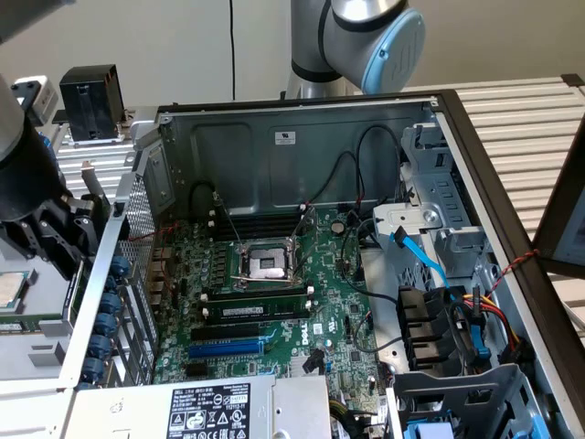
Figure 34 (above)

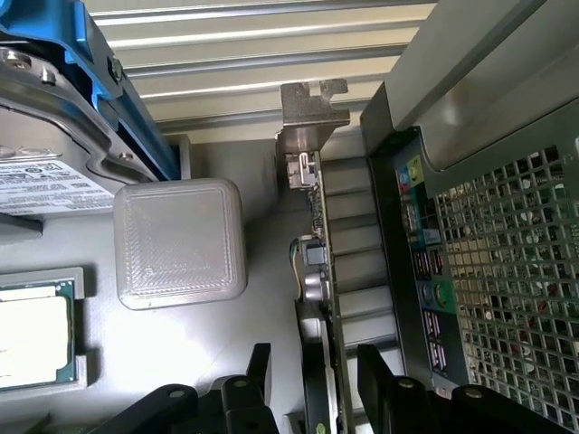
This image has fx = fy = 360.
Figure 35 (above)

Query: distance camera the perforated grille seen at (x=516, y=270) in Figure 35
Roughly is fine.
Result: 132 mm.
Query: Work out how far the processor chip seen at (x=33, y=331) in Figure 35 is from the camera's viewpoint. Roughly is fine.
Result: 186 mm.
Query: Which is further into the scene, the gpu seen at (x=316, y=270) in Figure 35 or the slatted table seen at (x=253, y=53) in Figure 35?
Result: The slatted table.
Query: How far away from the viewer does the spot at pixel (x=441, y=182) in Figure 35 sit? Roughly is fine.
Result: 174 mm.
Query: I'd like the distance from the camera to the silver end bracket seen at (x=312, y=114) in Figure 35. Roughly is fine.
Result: 102 mm.
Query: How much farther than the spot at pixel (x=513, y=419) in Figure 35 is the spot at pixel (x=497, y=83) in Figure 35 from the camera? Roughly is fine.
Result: 48 mm.
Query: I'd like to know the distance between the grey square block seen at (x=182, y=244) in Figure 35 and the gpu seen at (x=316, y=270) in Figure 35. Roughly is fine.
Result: 73 mm.
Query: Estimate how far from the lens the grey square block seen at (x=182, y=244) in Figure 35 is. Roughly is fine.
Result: 79 mm.
